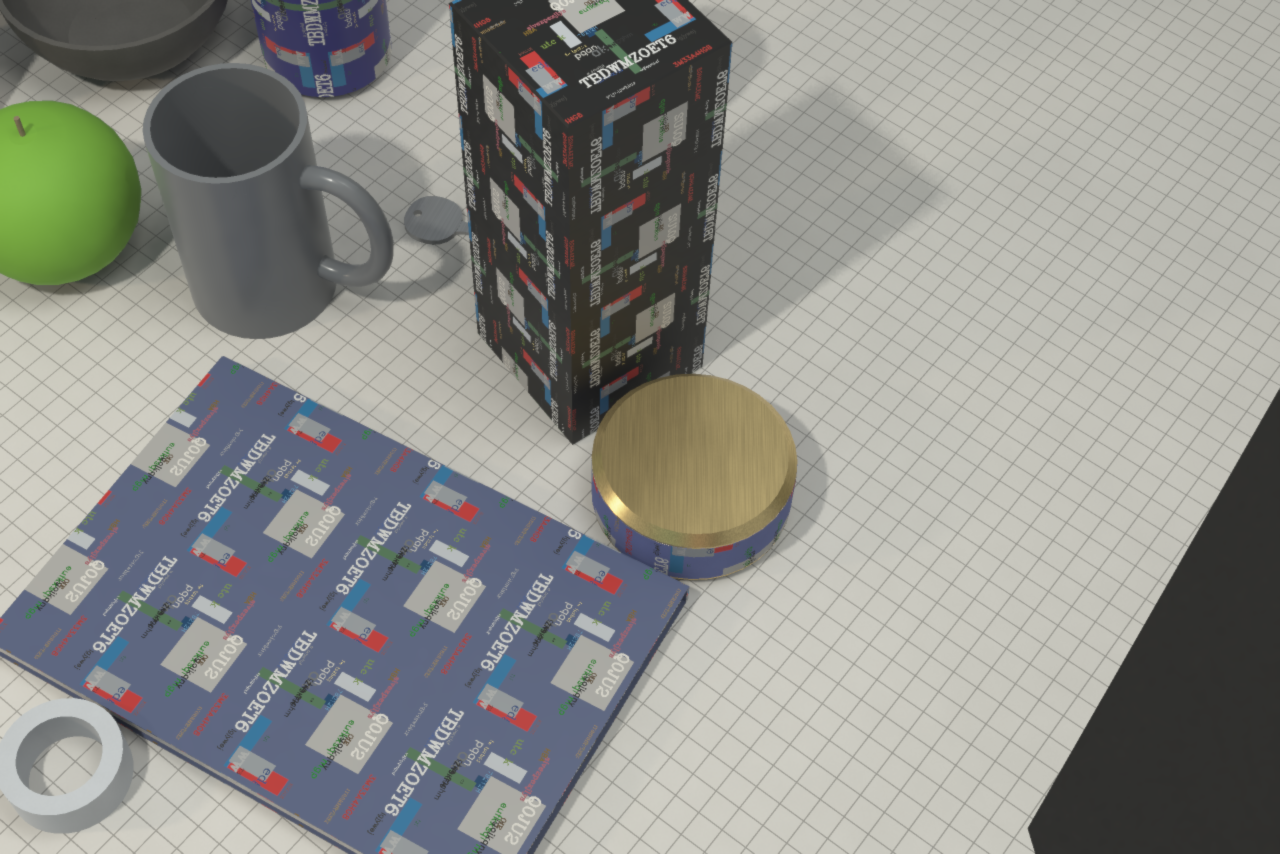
1. Farther one, the spot at pixel (409, 853) or the key located at (434, 220)?
The key located at (434, 220)
2. please estimate depth for the can located at (693, 475)
28.5 in
3. So how far away from us is the spot at pixel (1085, 634) in this picture?
28.6 in
4. What distance separates the mug located at (259, 216) from the camera?
28.8 in
5. From the can located at (693, 475), how far is the key located at (434, 220)?
7.9 in
6. Say the depth of the spot at pixel (587, 341).
28.1 in
7. Which object lies further away from the lens, the spot at pixel (143, 547) or the spot at pixel (1033, 41)?
The spot at pixel (1033, 41)
